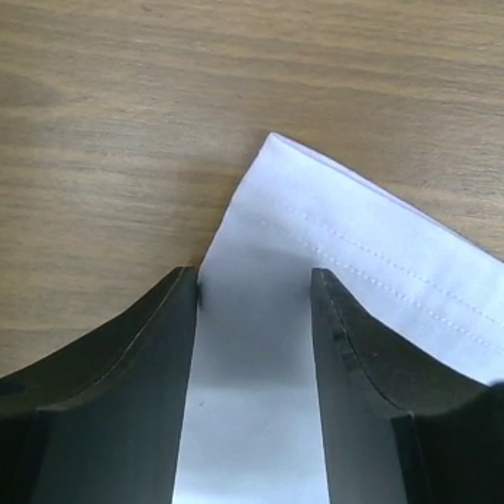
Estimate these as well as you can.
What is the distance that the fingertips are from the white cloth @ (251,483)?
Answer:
6.2 cm
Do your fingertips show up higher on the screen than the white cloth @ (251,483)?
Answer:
yes
